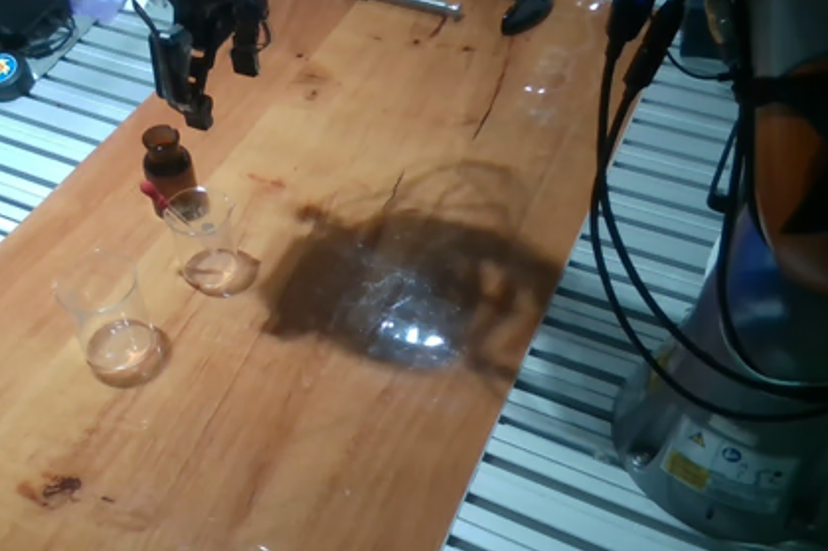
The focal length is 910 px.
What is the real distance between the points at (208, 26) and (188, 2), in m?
0.034
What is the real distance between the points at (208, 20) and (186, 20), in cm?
2.2
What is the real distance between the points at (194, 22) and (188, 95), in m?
0.059
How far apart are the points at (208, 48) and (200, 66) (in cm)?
1.6
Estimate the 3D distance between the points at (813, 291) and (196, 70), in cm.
49.4
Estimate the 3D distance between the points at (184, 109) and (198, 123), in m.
0.017
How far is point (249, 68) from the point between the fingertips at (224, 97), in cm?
4.2
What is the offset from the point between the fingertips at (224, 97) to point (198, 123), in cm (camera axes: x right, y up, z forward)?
-1.7, -3.1, -4.0
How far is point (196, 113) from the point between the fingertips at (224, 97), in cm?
5.6
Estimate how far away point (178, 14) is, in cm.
72.9
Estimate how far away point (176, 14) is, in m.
0.730
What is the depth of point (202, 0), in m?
0.715
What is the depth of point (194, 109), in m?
0.778
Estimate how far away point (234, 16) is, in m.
0.769
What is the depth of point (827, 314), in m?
0.510
